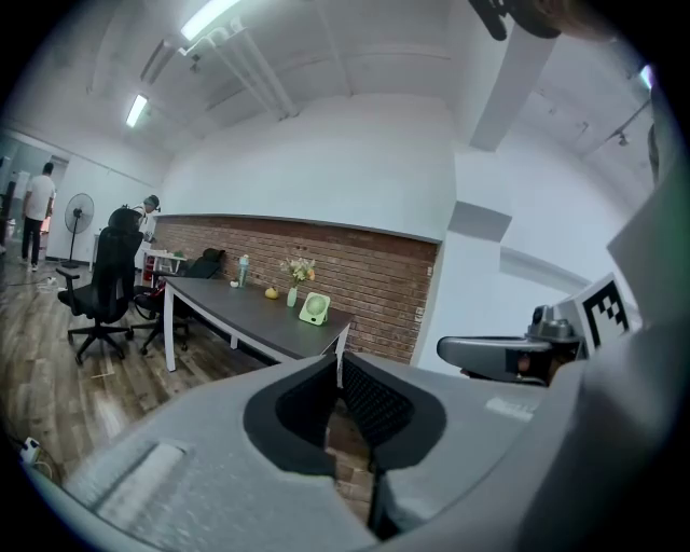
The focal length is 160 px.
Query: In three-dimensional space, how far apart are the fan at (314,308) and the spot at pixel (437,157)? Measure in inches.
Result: About 57.7 in
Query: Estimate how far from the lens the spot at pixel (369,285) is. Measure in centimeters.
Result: About 125.4 cm
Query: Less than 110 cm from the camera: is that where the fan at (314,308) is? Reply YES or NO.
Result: YES
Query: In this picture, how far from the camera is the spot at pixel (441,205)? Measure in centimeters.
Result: About 102.7 cm
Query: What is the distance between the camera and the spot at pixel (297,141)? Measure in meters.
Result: About 1.405 m
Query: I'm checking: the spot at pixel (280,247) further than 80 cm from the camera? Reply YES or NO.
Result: YES
